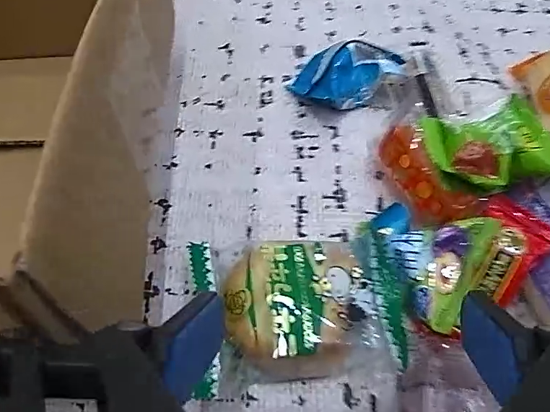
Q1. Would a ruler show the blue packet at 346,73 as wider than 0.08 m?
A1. No.

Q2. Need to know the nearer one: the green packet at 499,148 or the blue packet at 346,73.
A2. The green packet.

